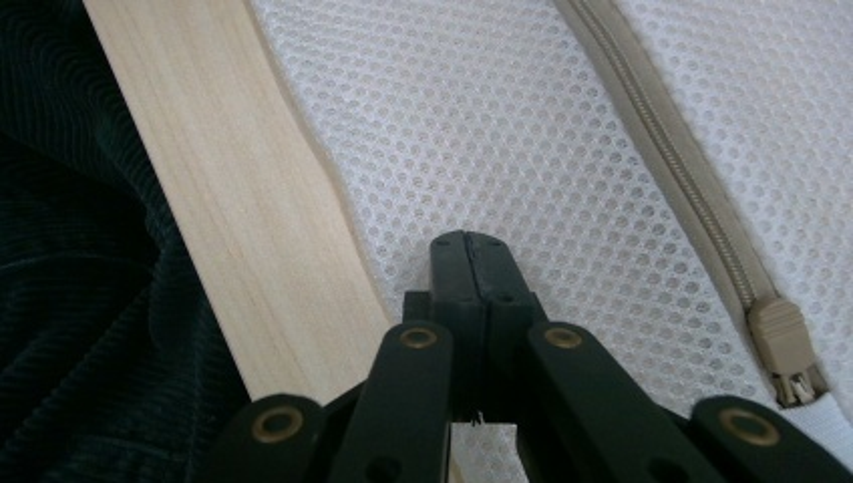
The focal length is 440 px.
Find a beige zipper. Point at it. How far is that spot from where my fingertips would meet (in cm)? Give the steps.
Where the fingertips would meet: at (460, 266), depth: about 11.2 cm
Beige zipper: at (654, 131), depth: about 11.0 cm
Ahead = object depth - fingertip depth = 11.0 - 11.2 = -0.2 cm
Right of the fingertips: about 4.9 cm
Down from the fingertips: about -3.4 cm
Total distance = sqrt(ahead^2 + right^2 + down^2) = sqrt((-0.2)^2 + 4.9^2 + (-3.4)^2) = 6.0 cm
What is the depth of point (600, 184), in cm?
11.0
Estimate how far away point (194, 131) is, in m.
0.12
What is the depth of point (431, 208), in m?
0.11
